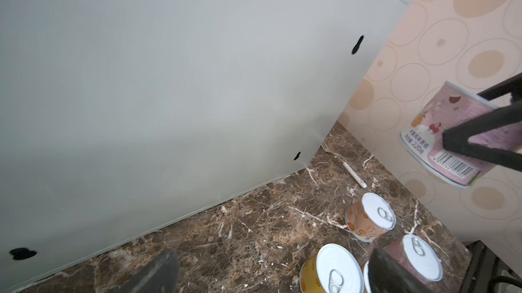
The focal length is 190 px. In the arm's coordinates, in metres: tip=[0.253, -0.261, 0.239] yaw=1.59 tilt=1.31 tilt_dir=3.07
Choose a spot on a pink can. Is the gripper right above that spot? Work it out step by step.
Pink can: at (430, 119)
Where the gripper would land: below the image
Gap right in the image ≈ 0.134 m
Gap up in the image ≈ 0.108 m
Image right, in the arm's axes = (cos(yaw), sin(yaw)) = (cos(1.59), sin(1.59)) = (-0.019, 1.000)
Image up, in the arm's axes = (-sin(yaw), cos(yaw)) = (-1.000, -0.019)
Move = gap right × image right + gap up × image up = 0.134 × (-0.019, 1.000) + 0.108 × (-1.000, -0.019) = (-0.111, 0.132) m
New position = tip + move = (0.253, -0.261) + (-0.111, 0.132) = (0.142, -0.129) m
Length of the move = √((-0.111)² + 0.132²) = 0.172 m
Lined up (within 0.02 m)? 0.172 ≥ 0.02, so no
